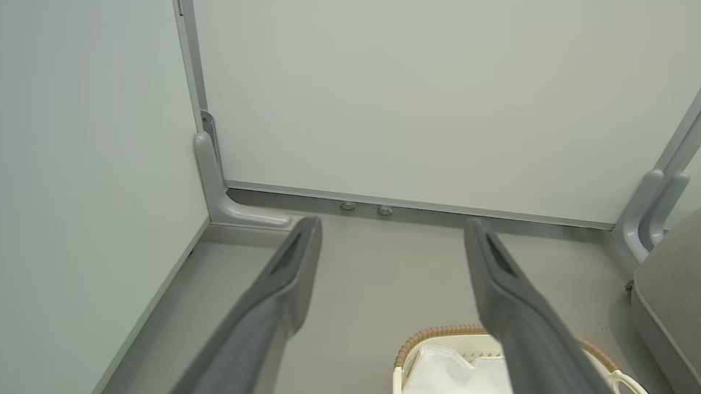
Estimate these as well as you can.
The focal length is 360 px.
> Need to know the nearer one: the point at (x=106, y=362) or the point at (x=377, y=312). Answer in JSON.
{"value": "point at (x=106, y=362)"}
> What's the range from the camera to the point at (x=676, y=68)? Measure in centimeters. No need to be exact. Answer in JSON.
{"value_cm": 60}
> Less than 28cm between the lens and the point at (x=529, y=87)? Answer in JSON.
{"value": false}
